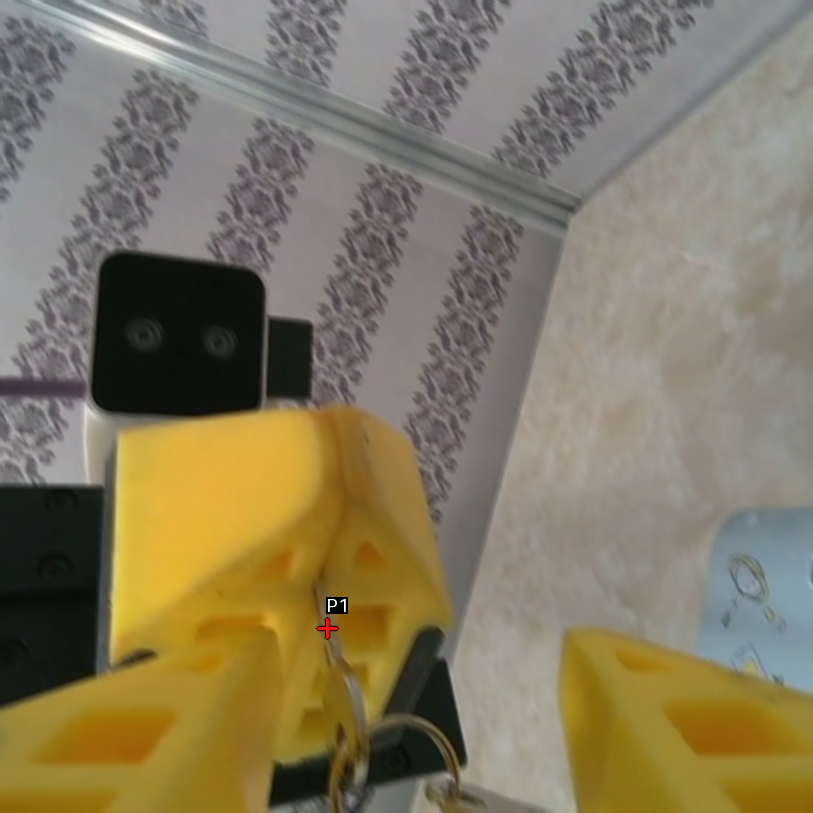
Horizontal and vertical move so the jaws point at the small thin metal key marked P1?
left 1.3 cm and up 0.4 cm
